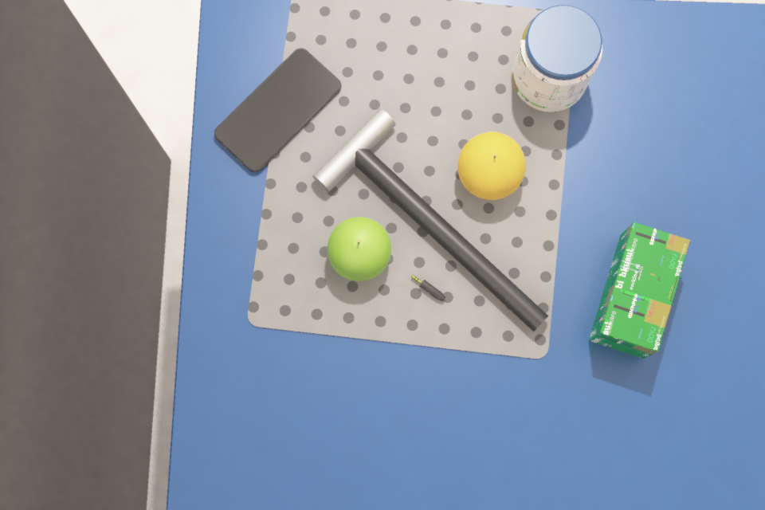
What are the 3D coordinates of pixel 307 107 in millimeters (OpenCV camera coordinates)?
(-86, -171, 1333)

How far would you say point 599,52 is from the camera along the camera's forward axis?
4.041 ft

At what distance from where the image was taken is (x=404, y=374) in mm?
1285

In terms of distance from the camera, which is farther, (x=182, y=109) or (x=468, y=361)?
(x=182, y=109)

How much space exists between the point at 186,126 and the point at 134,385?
541 millimetres

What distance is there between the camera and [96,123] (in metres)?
1.636

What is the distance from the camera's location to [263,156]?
1322 millimetres

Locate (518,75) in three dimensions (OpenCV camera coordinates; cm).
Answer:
(15.4, -20.3, 129.8)

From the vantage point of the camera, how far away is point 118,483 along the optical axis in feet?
6.041

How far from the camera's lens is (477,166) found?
126.0cm

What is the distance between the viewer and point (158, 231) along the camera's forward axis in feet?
6.879

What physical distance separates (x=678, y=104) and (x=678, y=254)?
0.679 ft

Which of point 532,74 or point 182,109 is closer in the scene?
point 532,74

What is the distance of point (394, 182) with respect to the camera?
4.259 ft

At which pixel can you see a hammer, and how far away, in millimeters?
[422,213], 1291 millimeters

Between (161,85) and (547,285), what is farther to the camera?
(161,85)

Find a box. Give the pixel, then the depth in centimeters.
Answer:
(639, 291), 123.0 centimeters

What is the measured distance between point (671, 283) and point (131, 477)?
1075mm

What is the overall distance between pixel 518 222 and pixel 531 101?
14.0 cm
